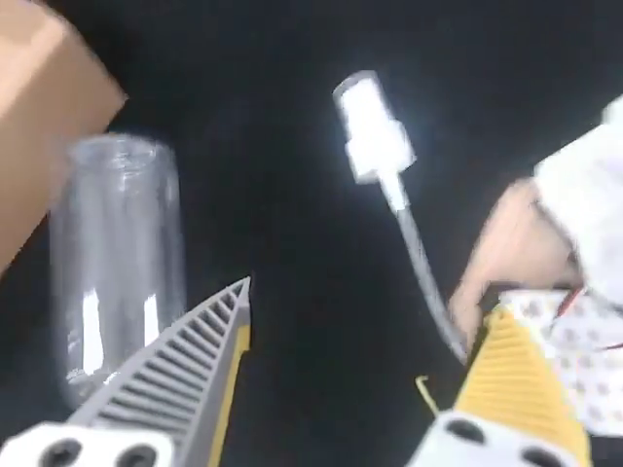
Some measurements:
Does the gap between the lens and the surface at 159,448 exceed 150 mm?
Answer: No.
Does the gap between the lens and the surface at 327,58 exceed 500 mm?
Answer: No.
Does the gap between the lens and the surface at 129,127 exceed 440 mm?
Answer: No.
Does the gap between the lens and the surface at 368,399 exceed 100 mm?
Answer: Yes.
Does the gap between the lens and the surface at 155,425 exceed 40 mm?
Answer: Yes.
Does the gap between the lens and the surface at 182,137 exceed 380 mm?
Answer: No.
